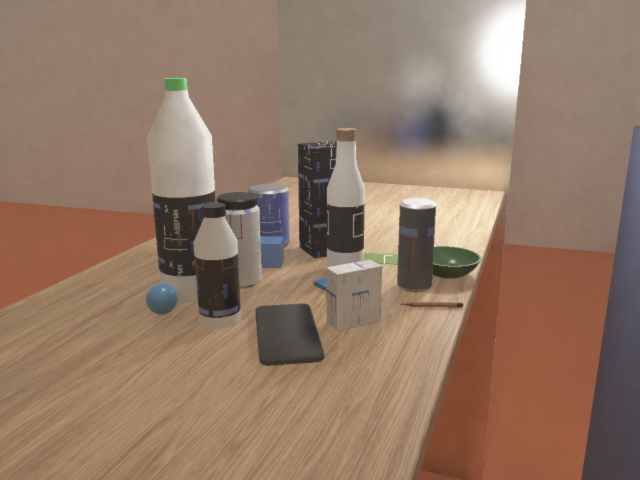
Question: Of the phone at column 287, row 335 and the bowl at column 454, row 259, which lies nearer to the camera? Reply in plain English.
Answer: The phone, I think.

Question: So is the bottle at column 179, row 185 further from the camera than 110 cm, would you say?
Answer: no

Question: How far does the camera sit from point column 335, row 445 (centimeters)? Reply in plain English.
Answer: About 54.5 cm.

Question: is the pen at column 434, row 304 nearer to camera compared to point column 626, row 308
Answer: yes

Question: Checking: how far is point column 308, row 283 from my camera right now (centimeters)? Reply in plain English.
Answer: Roughly 93.1 cm from the viewpoint.

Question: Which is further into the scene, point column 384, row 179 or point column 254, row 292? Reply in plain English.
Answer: It's point column 384, row 179.

